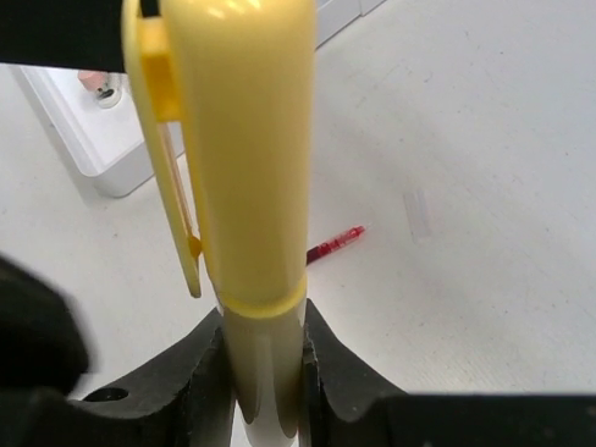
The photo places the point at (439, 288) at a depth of 14in.
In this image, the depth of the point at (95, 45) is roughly 5in.
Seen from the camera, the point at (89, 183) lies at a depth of 19in.
